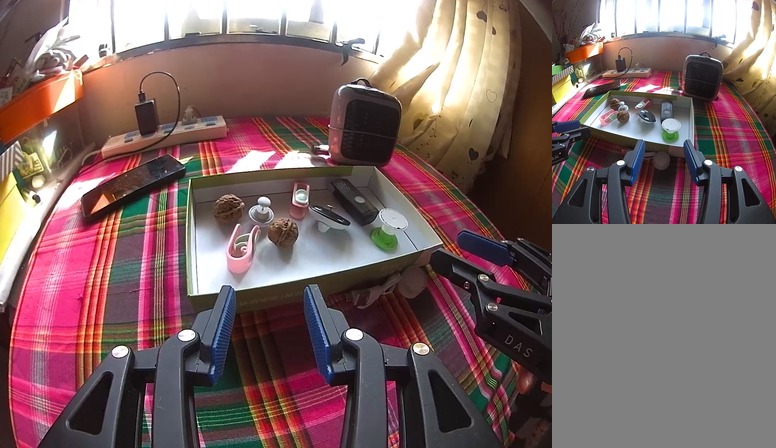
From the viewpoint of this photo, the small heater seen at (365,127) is 12 inches away.
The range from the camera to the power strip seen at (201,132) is 15 inches.
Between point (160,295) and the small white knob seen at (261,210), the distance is 5 inches.
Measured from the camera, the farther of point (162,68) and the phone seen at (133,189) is point (162,68).
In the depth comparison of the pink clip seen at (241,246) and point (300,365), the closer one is point (300,365).
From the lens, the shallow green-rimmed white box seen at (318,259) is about 8 inches away.
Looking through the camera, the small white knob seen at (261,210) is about 9 inches away.
